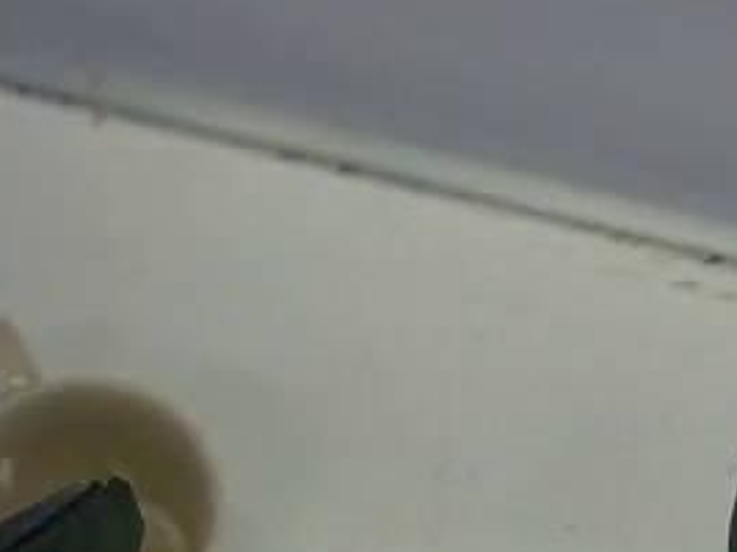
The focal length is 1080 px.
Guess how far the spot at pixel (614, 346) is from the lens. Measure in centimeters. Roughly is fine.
58 centimeters

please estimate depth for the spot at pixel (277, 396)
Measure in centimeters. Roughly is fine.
54 centimeters

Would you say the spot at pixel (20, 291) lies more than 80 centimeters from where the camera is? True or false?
false

